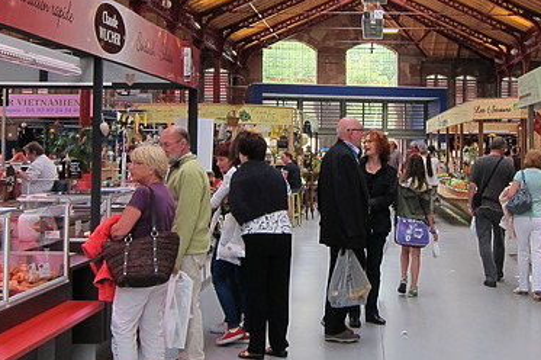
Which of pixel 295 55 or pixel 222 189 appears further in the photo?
pixel 295 55

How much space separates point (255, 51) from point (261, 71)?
0.95 meters

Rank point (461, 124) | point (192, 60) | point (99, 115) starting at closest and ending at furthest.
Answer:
point (99, 115)
point (192, 60)
point (461, 124)

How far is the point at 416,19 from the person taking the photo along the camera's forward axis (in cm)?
3346

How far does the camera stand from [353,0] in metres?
31.4

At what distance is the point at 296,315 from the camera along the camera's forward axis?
6.82 meters

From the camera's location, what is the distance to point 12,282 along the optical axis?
4.42 meters

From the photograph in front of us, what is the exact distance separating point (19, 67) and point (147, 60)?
3.36 ft

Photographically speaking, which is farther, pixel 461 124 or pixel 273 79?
pixel 273 79

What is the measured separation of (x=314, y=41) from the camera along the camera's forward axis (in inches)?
1392

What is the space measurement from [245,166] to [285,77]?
31192 millimetres

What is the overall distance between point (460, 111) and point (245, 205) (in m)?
14.1

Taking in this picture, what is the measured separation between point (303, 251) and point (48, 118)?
456 inches

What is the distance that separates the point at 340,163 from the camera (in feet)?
18.4

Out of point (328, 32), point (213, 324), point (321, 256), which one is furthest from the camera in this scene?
point (328, 32)

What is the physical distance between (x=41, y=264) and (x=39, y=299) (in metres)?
0.20

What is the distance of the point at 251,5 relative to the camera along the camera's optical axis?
28.2m

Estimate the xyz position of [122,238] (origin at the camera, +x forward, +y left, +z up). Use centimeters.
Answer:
(433, 76, -30)

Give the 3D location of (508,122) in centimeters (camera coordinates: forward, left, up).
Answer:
(1842, -570, 136)

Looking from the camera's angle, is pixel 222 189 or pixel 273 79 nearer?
pixel 222 189

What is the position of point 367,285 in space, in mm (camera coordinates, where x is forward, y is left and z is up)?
(5729, -704, -752)

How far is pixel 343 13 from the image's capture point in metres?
31.9

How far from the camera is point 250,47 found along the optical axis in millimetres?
35102
